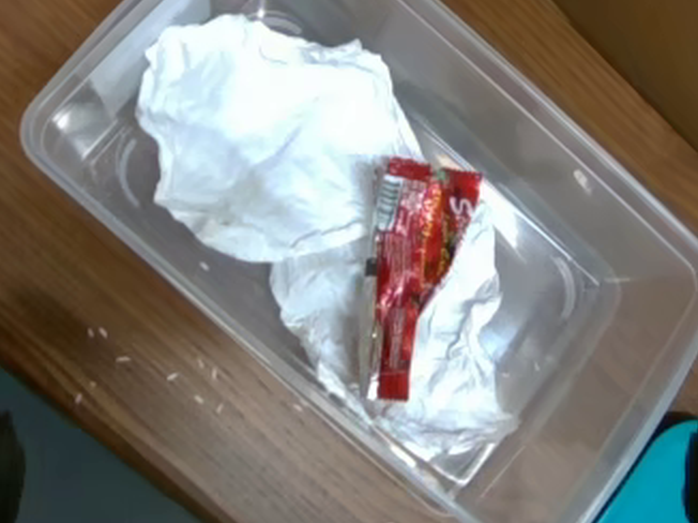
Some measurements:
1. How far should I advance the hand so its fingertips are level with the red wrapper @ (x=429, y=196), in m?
0.29 meters.
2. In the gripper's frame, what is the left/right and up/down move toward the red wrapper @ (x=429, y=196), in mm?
41 millimeters to the right / 104 millimeters down.
